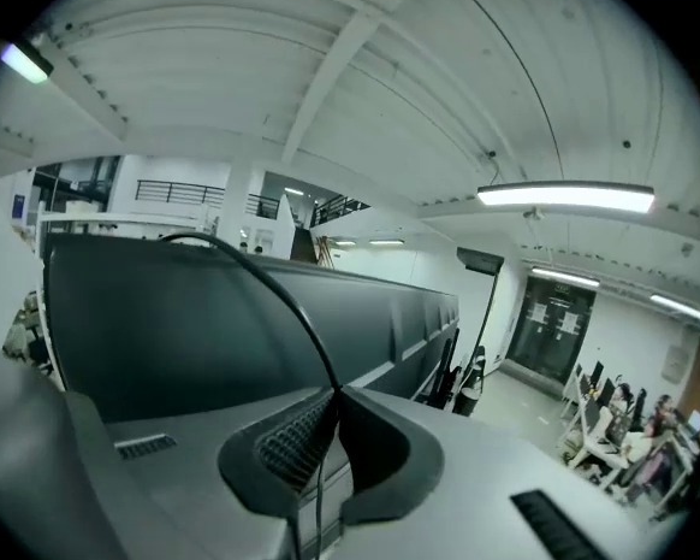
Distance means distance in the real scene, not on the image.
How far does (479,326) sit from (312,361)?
11.933 ft

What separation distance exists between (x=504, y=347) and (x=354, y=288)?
18.619ft

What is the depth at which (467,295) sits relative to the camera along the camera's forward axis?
3.029 m

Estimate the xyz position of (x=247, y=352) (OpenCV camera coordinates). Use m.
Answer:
(-0.060, 0.041, 0.091)

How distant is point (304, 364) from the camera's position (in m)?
0.121

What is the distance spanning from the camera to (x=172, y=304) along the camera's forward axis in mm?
66

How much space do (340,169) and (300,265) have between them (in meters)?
2.333

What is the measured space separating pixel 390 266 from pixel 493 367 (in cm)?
386.0

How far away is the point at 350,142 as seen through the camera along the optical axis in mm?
1565

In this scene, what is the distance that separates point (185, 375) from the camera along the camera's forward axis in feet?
0.213

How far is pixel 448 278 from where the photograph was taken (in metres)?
3.368

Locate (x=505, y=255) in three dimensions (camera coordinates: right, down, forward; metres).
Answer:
(2.597, -0.449, 2.547)

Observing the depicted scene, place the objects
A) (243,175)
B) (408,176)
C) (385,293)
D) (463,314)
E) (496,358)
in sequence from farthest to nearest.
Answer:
(496,358)
(463,314)
(408,176)
(243,175)
(385,293)

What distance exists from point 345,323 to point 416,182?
239.1 centimetres

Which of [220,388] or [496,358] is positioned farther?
[496,358]

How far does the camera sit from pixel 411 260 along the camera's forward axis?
4.126m

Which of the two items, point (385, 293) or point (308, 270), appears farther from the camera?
point (385, 293)

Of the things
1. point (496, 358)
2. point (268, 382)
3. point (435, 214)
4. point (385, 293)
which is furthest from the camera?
point (496, 358)

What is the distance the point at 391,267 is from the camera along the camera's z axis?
464.6 cm

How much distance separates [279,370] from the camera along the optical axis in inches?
4.18

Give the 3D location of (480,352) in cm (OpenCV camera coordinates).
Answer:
(239.4, 125.6, 277.2)

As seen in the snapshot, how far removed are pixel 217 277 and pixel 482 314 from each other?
366.7 cm

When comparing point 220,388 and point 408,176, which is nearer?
point 220,388
